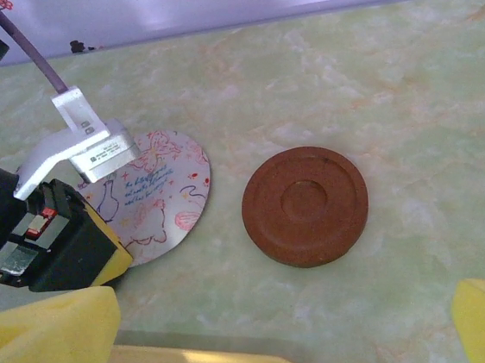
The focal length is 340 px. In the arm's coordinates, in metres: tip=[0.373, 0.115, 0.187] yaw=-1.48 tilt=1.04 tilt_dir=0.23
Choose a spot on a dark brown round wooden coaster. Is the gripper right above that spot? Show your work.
Dark brown round wooden coaster: pixel (305, 207)
Where the gripper would land: (341, 354)
Error right in the picture ≈ -0.017 m
Error up in the picture ≈ 0.111 m
Picture right, in the arm's axes = (cos(yaw), sin(yaw)) = (cos(-1.48), sin(-1.48)) = (0.091, -0.996)
Picture up, in the arm's axes = (-sin(yaw), cos(yaw)) = (0.996, 0.091)
Move = error right × picture right + error up × picture up = -0.017 × (0.091, -0.996) + 0.111 × (0.996, 0.091) = (0.109, 0.027) m
Target = tip + move = (0.373, 0.115) + (0.109, 0.027) = (0.482, 0.142) m
Length of the move = √(0.109² + 0.027²) = 0.112 m
Lined up (within 0.02 m)? 0.112 ≥ 0.02, so no
